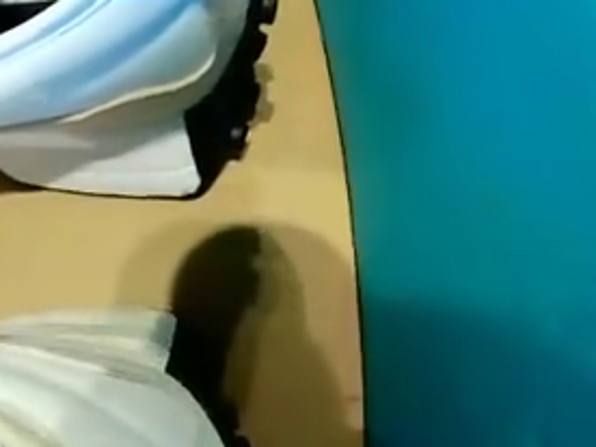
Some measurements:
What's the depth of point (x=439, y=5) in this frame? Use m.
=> About 0.111 m from the camera.
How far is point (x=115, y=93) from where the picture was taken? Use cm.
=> The depth is 10.3 cm.
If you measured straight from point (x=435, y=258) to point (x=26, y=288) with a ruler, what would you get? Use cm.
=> Around 14.1 cm, point to point.
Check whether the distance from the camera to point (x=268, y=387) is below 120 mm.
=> no
